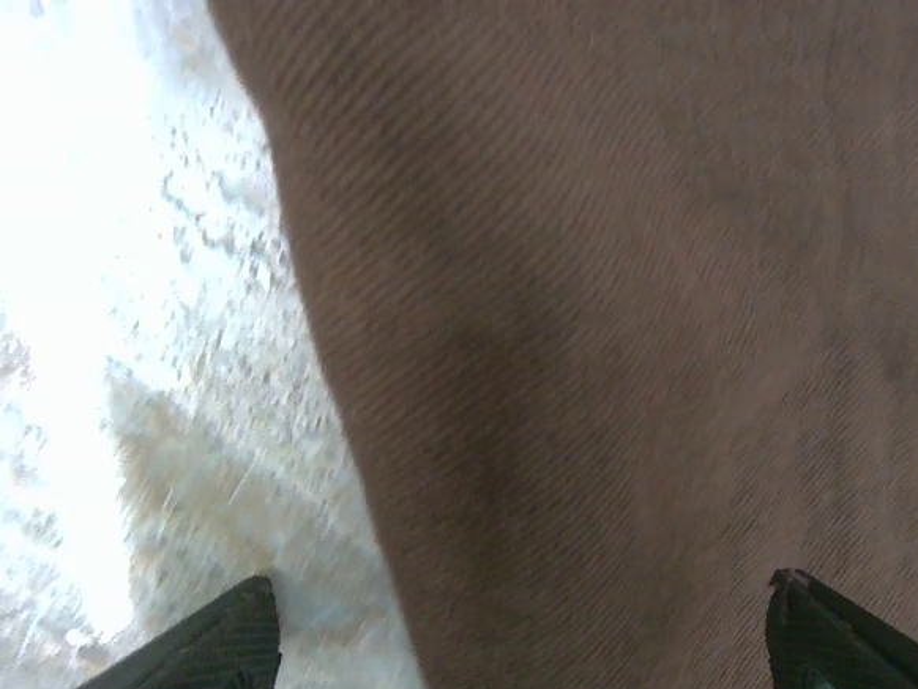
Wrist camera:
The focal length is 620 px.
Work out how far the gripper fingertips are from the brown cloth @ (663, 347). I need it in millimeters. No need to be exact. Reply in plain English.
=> Approximately 49 mm.
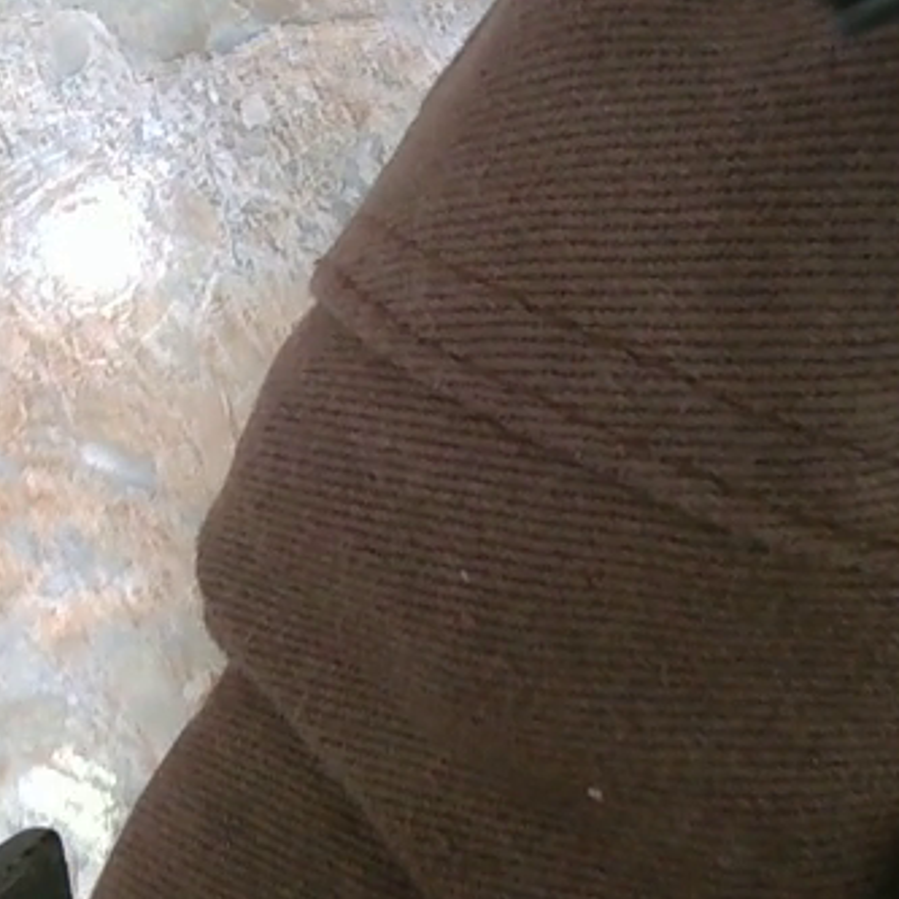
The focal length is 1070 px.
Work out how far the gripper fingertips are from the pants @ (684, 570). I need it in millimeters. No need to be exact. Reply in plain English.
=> Approximately 32 mm.
